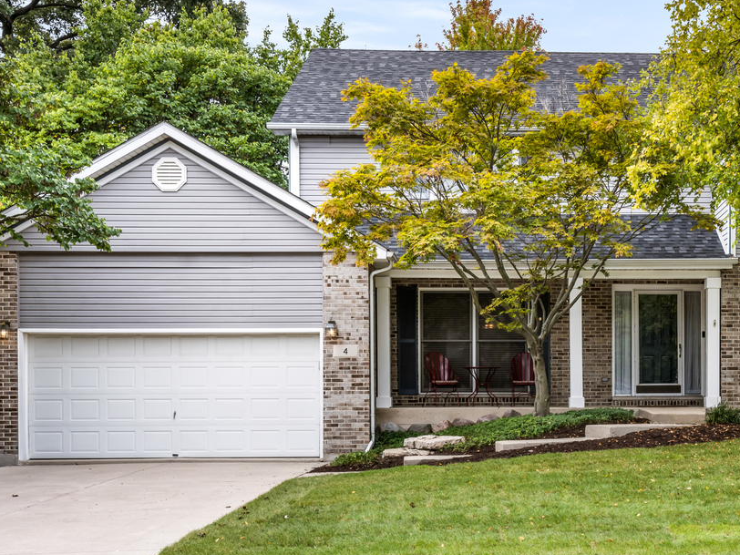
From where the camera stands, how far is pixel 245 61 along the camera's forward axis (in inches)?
1100

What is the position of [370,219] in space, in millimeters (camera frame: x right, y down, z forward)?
(36, -943, 16061)

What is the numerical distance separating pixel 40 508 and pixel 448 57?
43.7 ft

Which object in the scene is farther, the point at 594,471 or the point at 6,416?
the point at 6,416

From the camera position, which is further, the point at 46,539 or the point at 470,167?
the point at 470,167

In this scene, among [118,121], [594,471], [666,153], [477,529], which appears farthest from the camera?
[118,121]

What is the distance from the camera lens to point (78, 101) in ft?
82.8

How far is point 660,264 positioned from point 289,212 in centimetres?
619

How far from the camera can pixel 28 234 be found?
1597 cm

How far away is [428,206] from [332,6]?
20.3m

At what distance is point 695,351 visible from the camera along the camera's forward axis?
1731cm

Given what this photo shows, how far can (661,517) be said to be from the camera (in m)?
8.25

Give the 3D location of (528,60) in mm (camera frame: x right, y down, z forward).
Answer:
(2261, -3075, 13800)

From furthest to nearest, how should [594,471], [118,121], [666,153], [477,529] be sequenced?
[118,121] → [666,153] → [594,471] → [477,529]

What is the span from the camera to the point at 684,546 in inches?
273

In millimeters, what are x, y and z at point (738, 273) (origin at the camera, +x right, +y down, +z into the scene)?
(6292, -80, 15940)

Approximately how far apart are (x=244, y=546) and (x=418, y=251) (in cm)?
695

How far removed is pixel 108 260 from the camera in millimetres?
15925

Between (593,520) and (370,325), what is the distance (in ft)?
25.5

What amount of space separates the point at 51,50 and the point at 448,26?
1457 centimetres

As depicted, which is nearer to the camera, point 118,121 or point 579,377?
point 579,377

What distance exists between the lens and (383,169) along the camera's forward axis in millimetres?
14462

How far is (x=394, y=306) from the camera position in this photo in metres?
17.7
